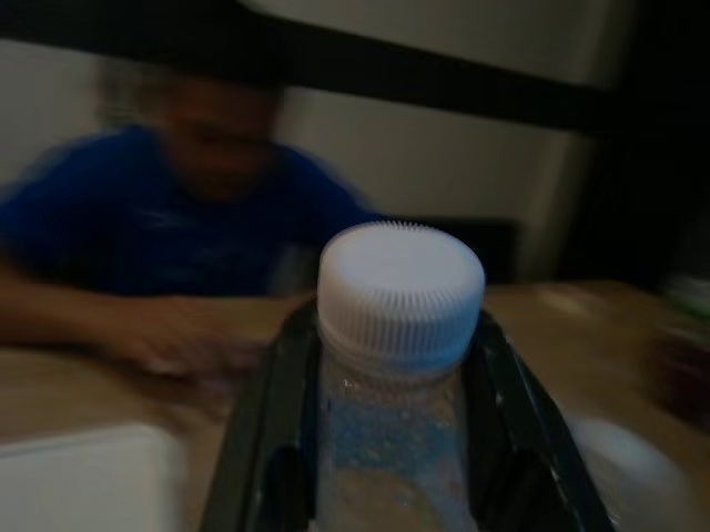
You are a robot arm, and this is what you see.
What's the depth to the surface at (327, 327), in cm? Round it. 8 cm
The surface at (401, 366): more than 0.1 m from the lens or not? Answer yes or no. No
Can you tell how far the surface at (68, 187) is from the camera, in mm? 565 mm
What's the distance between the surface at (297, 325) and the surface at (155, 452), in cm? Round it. 36 cm
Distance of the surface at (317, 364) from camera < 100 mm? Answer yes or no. Yes
